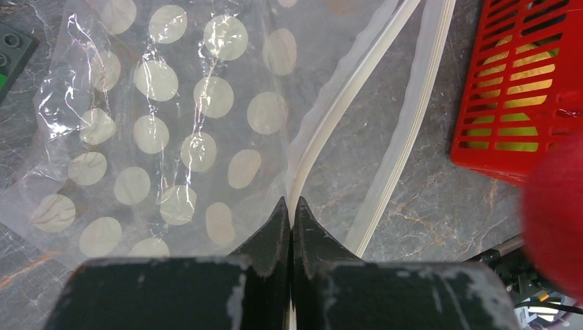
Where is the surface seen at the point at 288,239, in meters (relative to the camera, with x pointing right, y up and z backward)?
(-0.003, -0.024, -0.098)

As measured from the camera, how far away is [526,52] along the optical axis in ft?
0.960

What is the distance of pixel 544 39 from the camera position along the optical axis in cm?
28.4

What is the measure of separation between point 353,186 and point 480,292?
0.293 metres

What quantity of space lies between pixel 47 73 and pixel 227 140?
14.3 centimetres

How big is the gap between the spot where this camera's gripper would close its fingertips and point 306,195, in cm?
15.5

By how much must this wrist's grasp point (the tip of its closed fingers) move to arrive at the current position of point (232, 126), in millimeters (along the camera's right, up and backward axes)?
(-55, 53, -117)

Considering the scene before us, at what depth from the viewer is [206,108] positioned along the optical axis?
25.8cm

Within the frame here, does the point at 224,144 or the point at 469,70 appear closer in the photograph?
the point at 224,144

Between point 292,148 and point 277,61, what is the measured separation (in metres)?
0.084

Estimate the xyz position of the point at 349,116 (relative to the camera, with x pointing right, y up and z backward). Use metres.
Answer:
(0.057, 0.052, -0.316)

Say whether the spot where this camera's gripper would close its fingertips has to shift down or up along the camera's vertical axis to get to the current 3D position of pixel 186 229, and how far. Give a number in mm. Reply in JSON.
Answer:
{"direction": "down", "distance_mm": 37}

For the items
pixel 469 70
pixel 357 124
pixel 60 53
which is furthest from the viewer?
pixel 469 70

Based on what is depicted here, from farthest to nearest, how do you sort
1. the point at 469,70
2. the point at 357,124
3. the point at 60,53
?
the point at 469,70 > the point at 357,124 > the point at 60,53

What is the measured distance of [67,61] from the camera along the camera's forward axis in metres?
0.226

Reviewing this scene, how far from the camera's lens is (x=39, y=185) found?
22.4cm

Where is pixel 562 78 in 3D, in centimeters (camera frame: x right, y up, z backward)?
(22.5, 7.4, -25.0)

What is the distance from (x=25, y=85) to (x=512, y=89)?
429mm

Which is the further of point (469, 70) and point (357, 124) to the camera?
point (469, 70)

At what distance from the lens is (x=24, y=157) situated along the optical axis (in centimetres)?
22.1

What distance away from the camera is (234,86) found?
10.47 inches

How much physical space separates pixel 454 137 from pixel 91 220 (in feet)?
1.264

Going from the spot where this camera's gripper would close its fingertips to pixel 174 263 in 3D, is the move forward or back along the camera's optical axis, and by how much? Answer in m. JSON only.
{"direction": "back", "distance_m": 0.115}

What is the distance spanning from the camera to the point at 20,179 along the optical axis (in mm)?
221

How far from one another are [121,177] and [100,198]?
23 millimetres

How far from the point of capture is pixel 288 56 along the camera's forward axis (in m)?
0.287

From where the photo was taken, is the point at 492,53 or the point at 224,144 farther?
the point at 492,53
